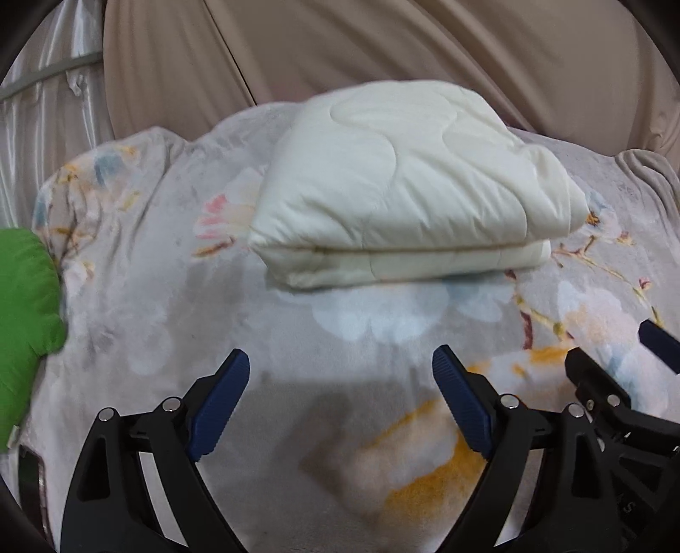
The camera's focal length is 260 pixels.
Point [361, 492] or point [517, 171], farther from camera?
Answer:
Point [517, 171]
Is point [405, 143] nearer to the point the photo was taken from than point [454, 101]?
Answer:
Yes
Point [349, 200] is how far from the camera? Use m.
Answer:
0.160 m
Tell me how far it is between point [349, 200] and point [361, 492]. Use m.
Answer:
0.174 m
